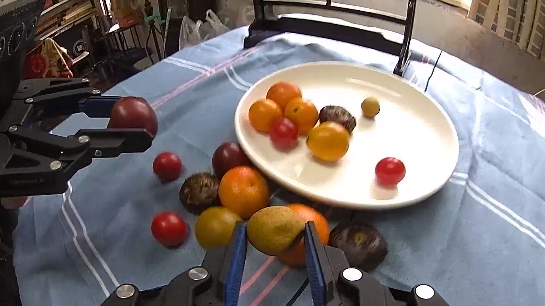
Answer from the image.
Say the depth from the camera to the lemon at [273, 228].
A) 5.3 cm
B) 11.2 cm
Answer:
B) 11.2 cm
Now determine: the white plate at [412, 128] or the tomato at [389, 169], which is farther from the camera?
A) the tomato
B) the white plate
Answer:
B) the white plate
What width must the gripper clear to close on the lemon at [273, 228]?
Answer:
2.4 cm
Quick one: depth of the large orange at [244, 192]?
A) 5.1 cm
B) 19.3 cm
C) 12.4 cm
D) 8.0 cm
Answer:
B) 19.3 cm
